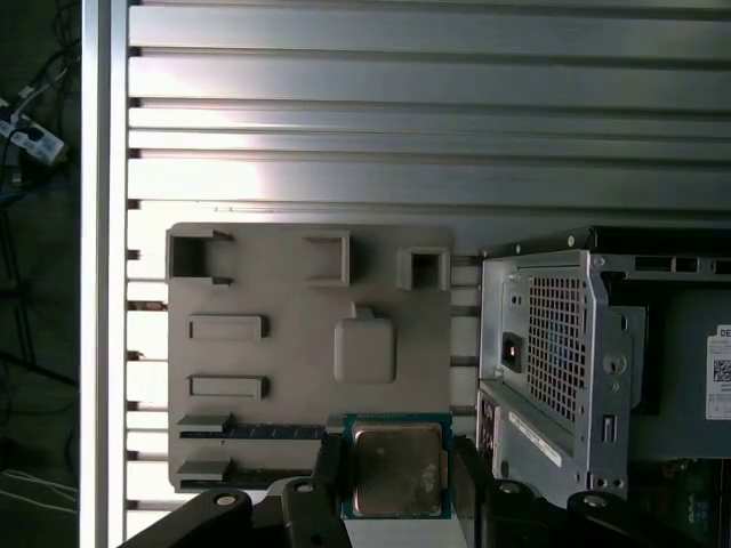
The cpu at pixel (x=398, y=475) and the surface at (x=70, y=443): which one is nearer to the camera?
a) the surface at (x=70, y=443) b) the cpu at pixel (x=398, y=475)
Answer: b)
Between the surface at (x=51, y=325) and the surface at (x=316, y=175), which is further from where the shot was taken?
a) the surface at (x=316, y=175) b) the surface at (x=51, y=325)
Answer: b)
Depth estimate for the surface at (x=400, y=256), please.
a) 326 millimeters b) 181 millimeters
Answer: a)
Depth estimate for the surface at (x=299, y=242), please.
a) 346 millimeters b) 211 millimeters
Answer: a)
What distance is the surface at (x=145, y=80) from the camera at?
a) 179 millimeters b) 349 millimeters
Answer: b)
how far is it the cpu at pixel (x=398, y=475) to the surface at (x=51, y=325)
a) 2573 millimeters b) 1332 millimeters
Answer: b)
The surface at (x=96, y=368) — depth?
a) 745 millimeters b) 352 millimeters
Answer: b)
